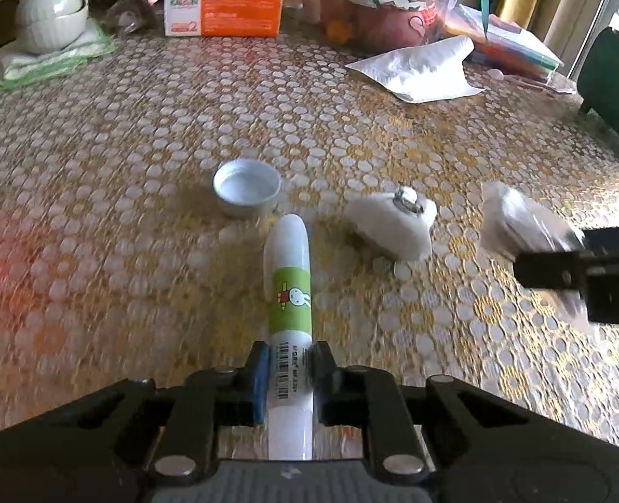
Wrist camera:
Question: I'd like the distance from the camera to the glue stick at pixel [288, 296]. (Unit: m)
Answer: 0.165 metres.

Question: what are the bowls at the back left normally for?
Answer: holding food

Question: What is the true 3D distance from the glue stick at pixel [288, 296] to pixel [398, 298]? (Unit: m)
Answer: 0.073 metres.

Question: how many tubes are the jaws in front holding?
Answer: They're holding one tube.

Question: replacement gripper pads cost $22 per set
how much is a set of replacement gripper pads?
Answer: A set costs $22.

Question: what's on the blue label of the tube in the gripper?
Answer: The label is green, not blue, and it has a small white cartoon character on it.

